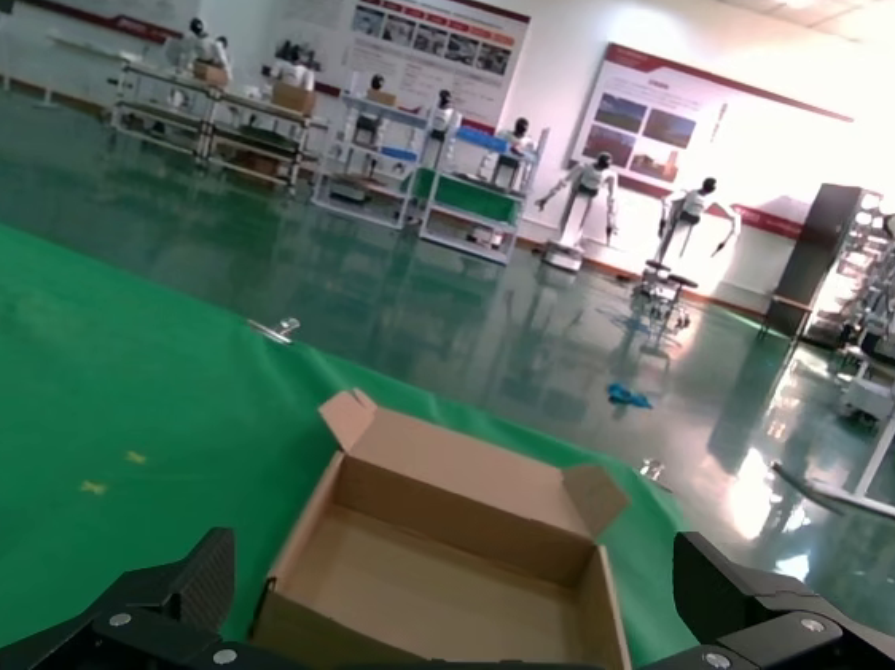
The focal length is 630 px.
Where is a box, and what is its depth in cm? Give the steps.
Position in the image: (292, 97)
Edges: (272, 93), (314, 104)
Apparent span = sqrt((314 - 272)**2 + (104 - 93)**2) = 43 px
Actual span ~ 34.0 cm
Distance = focal length * actual span / apparent span = 630 * 34.0 / 43 = 498.1 cm
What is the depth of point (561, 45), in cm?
542.5
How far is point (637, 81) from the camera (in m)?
5.400
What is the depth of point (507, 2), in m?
5.378
